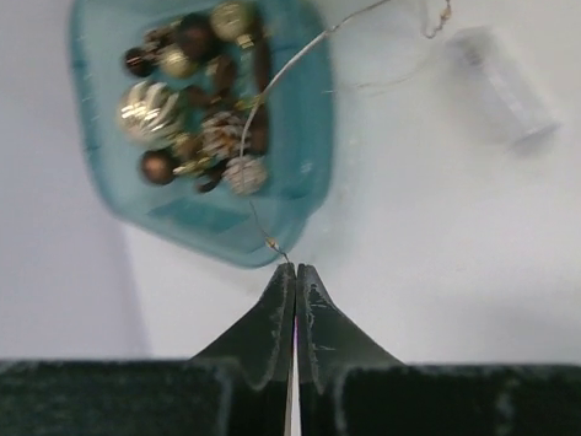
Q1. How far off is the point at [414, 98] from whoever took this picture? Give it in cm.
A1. 34.7 centimeters

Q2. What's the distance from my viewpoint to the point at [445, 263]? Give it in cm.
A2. 36.5 centimeters

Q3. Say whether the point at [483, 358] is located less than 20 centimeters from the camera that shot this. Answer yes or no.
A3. no

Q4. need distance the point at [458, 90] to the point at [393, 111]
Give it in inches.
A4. 2.2 inches

